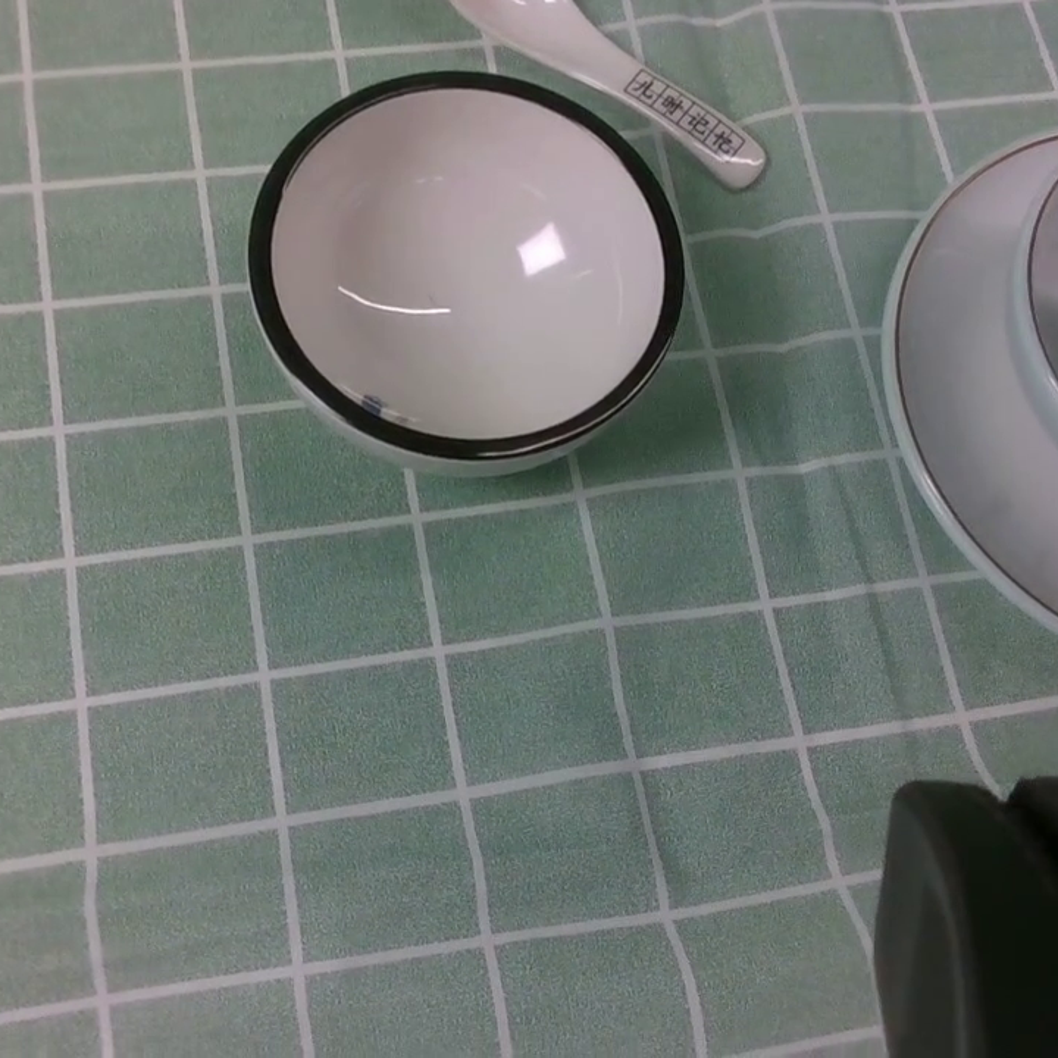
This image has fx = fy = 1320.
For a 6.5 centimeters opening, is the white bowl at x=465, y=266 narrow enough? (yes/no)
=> no
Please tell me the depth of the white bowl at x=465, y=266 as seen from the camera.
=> approximately 37.2 centimeters
